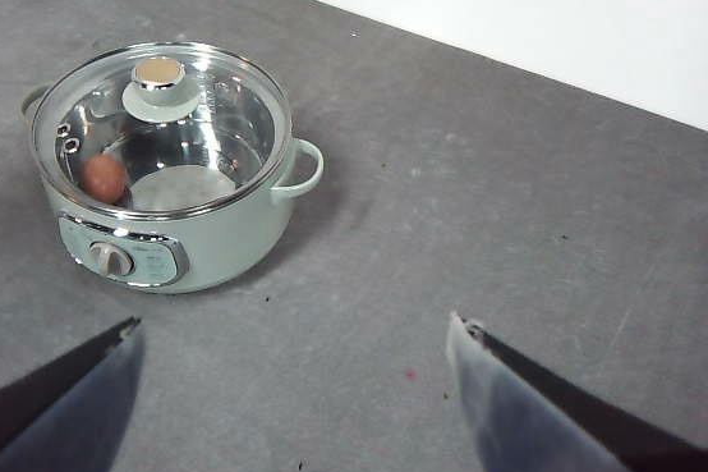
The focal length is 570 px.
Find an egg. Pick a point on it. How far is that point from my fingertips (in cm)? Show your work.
Where the fingertips would meet: pixel (308, 332), depth ≈ 13.4 cm
Egg: pixel (105, 178), depth ≈ 56.6 cm
Ahead = object depth - fingertip depth = 56.6 - 13.4 = 43.2 cm
Right of the fingertips ≈ -20.0 cm
Down from the fingertips ≈ -6.7 cm
Total distance = √(ahead² + right² + down²) = √(43.2² + (-20.0)² + (-6.7)²) = 48.1 cm
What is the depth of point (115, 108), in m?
0.584
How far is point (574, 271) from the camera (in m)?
0.622
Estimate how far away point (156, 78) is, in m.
0.491
